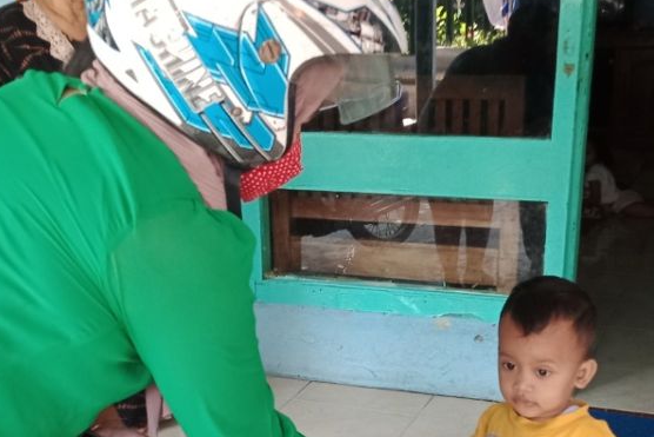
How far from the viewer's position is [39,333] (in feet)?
3.68

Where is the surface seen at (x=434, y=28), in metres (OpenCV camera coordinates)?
(0.41, -0.71, 3.53)

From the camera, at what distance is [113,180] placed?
1.12 meters

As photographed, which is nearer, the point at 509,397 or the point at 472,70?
the point at 509,397

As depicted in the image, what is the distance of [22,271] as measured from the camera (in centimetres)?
111

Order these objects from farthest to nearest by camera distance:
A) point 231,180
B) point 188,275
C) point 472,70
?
point 472,70 → point 231,180 → point 188,275

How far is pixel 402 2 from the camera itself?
3.55 m

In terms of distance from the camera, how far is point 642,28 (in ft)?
31.1

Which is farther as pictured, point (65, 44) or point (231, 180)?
point (65, 44)

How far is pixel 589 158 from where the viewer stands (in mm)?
7615

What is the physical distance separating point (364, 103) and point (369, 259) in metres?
2.13

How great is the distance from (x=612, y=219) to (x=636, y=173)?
6.40 ft

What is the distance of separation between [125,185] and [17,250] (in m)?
0.15

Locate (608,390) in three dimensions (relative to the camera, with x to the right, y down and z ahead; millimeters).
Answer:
(1169, 711, 3738)

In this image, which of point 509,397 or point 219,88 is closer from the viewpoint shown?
point 219,88

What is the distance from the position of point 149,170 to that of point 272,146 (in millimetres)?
215

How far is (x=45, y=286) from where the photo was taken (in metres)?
1.11

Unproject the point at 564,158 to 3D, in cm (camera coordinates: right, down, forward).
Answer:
(84, -21, 325)

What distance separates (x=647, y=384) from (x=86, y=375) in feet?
10.3

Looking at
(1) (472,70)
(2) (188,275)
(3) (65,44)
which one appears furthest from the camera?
(1) (472,70)

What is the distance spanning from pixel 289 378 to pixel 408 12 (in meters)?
1.58

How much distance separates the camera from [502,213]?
345cm

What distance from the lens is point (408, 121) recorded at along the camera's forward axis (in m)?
3.54
